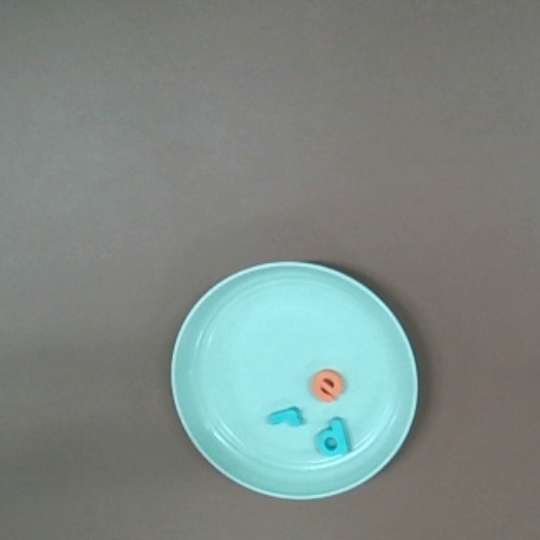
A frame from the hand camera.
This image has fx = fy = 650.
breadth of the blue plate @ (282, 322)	20 centimeters
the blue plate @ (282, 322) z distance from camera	53 centimeters
